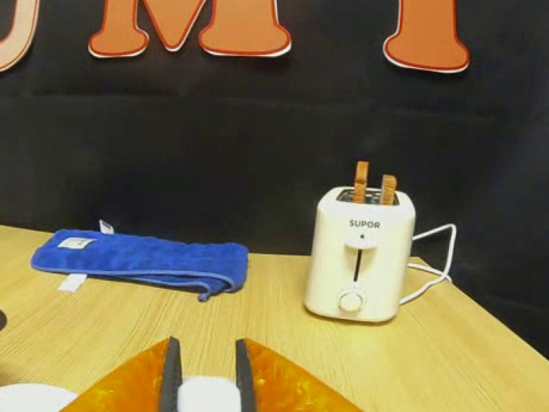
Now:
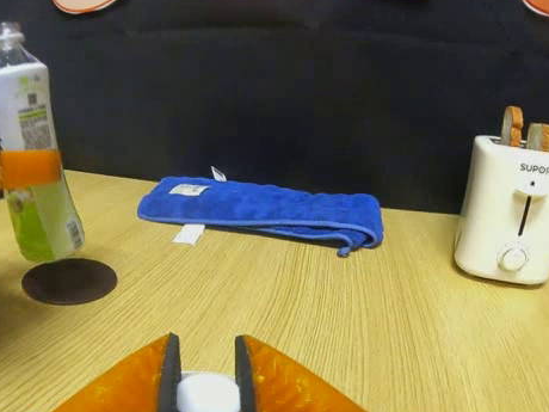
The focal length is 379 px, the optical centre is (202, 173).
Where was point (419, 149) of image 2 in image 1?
[287, 199]
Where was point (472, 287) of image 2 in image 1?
[316, 325]
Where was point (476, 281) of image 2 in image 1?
[322, 320]
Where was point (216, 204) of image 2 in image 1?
[97, 257]
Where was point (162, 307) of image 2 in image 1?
[38, 345]
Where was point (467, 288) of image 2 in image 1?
[311, 326]
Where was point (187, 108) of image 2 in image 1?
[75, 165]
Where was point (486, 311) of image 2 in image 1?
[325, 347]
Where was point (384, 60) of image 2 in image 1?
[246, 121]
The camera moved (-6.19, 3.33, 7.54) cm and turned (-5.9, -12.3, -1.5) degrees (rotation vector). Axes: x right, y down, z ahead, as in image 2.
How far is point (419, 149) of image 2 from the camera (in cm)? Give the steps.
In image 1: (287, 199)
Lens distortion: too large to triangulate
Depth by eye ≈ 48.0 cm
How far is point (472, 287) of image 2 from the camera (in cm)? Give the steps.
In image 1: (316, 325)
Lens distortion: too large to triangulate
Depth by eye ≈ 29.5 cm
